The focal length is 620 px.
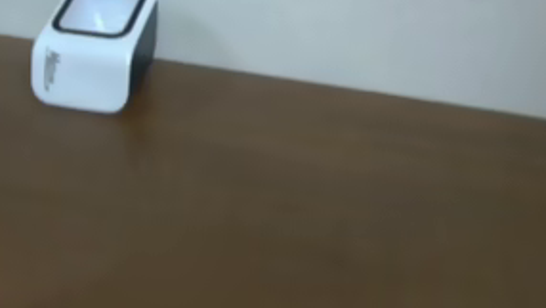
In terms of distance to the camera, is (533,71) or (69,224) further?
(533,71)

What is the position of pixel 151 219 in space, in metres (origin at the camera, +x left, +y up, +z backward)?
(0.083, -0.043, -0.428)

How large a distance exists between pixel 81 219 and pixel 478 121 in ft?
1.249

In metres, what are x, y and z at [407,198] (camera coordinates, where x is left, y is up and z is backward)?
(-0.101, -0.032, -0.479)

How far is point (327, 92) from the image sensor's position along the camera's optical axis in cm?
62.8

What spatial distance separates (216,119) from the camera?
0.559m

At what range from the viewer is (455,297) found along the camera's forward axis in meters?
0.393

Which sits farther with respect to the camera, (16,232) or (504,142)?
(504,142)

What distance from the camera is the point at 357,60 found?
0.628 metres

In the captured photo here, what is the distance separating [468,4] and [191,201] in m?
0.327

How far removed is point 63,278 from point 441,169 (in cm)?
30.7

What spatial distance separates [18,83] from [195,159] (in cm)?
21.4

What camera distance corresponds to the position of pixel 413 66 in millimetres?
621

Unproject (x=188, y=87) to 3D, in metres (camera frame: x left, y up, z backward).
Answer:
(0.084, 0.067, -0.608)

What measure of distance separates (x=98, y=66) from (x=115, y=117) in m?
0.049

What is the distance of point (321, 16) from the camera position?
24.07 inches

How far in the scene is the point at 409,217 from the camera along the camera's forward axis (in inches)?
18.12

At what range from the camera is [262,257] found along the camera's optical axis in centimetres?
40.7

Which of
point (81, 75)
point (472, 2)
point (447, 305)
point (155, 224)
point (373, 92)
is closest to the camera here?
point (447, 305)

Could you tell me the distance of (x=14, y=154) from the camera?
18.83 inches

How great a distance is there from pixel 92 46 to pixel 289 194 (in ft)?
0.706

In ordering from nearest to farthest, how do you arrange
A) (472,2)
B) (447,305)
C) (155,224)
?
(447,305) → (155,224) → (472,2)

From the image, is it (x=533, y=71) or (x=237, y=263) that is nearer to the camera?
(x=237, y=263)
